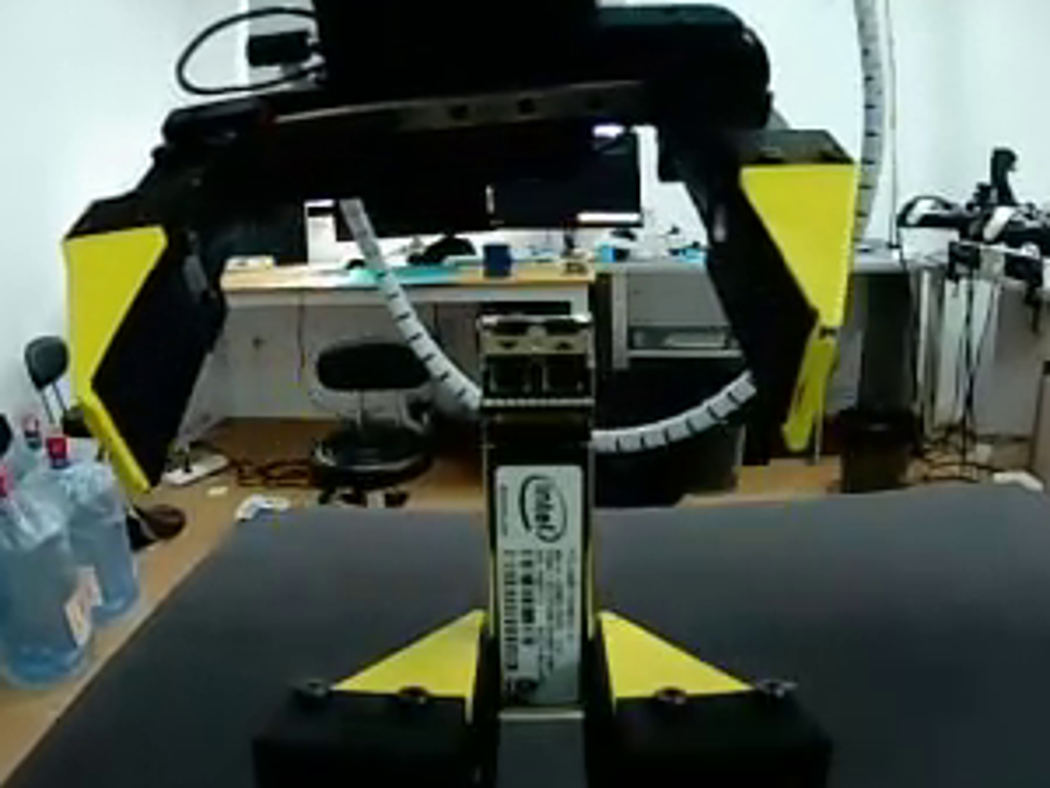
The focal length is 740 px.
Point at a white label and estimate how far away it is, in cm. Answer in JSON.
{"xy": [540, 499], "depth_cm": 11.7}
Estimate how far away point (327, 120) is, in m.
0.155
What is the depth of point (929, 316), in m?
2.369
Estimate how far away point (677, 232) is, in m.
2.701
